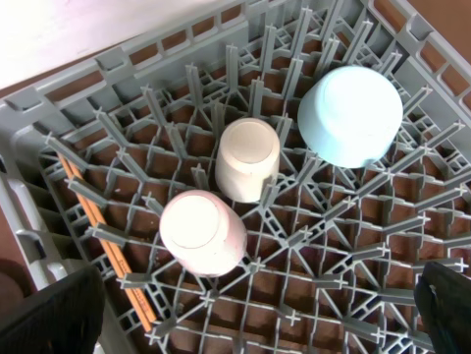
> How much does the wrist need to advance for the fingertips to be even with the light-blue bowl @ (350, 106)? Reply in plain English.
Projected onto the approach axis, the distance from the fingertips to the light-blue bowl @ (350, 106) comes to 26.5 centimetres.
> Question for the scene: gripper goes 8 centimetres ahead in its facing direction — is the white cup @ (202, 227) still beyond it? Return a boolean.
True
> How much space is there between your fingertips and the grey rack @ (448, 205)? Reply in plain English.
Measured at the fingertips, my distance to the grey rack @ (448, 205) is 38.1 centimetres.
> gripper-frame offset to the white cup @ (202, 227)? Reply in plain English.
In the end effector's own frame, reaching the white cup @ (202, 227) takes a move of 4.3 centimetres left, 7.1 centimetres down and 14.0 centimetres forward.
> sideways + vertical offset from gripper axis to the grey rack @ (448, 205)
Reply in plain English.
The alignment correction needed for the grey rack @ (448, 205) in the end effector's frame is 23.7 centimetres right and 12.4 centimetres down.
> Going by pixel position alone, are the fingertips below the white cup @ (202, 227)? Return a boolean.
True.
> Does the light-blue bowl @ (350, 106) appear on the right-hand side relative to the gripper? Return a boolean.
True
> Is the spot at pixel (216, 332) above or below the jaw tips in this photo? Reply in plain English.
In the photo, the spot at pixel (216, 332) is below the jaw tips.
